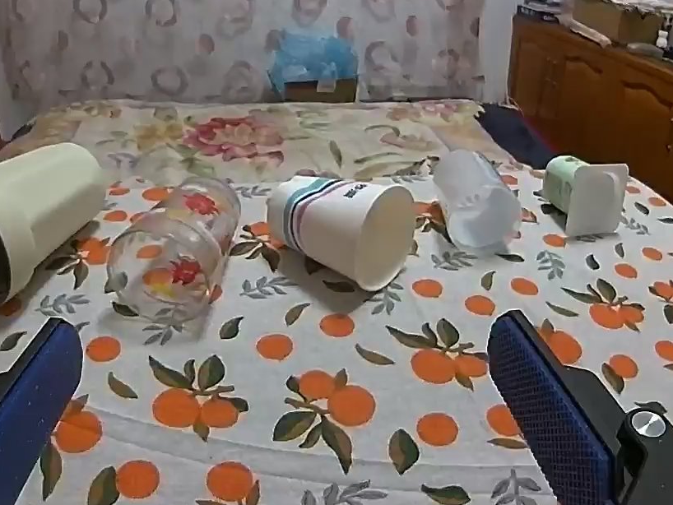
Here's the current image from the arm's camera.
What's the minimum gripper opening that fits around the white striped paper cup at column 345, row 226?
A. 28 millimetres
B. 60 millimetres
B
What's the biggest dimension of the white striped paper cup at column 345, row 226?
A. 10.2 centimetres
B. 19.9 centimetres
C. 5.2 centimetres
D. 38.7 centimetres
A
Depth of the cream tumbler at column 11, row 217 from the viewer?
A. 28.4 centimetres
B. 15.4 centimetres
A
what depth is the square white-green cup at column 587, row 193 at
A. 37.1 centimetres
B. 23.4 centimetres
A
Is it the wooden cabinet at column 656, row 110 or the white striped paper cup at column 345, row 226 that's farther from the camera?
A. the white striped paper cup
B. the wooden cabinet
B
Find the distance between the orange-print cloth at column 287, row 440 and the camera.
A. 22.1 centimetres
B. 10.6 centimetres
A
